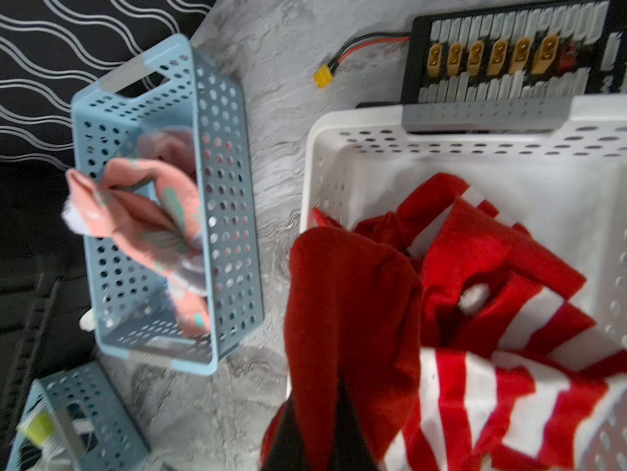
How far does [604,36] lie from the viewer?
160 millimetres

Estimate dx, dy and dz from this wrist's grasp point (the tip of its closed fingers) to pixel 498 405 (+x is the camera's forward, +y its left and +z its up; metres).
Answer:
(0.039, -0.093, -0.033)

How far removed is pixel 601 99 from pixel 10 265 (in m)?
0.531

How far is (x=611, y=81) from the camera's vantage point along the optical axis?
6.34 inches

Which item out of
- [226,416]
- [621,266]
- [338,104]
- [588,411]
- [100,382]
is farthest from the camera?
[100,382]

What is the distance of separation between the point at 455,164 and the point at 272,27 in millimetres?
241

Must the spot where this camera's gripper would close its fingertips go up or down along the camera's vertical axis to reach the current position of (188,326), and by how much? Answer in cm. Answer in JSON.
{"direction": "down", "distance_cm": 4.7}

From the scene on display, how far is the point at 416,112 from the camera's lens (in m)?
0.154

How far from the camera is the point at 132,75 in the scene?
282 mm

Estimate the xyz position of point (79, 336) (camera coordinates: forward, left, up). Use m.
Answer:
(0.461, 0.395, -0.159)

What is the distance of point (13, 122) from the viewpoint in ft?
1.187

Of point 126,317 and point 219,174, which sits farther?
point 126,317

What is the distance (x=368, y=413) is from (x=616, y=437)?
180 millimetres

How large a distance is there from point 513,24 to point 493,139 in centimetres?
8.5

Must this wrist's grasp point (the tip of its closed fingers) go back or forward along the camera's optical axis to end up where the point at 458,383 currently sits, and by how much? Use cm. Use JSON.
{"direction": "forward", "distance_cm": 4.6}

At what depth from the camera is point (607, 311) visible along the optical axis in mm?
168

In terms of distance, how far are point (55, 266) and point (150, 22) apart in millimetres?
309

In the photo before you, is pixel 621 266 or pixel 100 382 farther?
pixel 100 382

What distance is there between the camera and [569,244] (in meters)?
0.186

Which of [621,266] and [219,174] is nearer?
[621,266]

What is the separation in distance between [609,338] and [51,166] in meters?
0.676

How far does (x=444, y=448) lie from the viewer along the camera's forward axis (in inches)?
6.00

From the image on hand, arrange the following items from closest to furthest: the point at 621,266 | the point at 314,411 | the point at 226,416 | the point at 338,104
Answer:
the point at 314,411
the point at 621,266
the point at 338,104
the point at 226,416

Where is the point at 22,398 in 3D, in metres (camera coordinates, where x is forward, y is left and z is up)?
(0.436, 0.461, -0.241)

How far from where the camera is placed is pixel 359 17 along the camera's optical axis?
0.804 ft

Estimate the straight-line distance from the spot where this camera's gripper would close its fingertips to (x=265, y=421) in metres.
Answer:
0.295

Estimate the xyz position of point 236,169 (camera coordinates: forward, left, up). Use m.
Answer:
(0.287, 0.083, 0.067)
